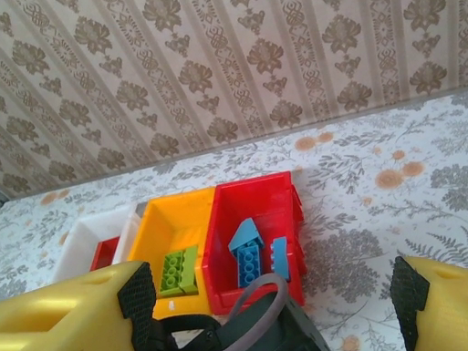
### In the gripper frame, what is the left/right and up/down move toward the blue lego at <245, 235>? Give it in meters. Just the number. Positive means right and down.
-0.031, 0.274

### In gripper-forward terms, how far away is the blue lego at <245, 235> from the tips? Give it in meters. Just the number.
0.343

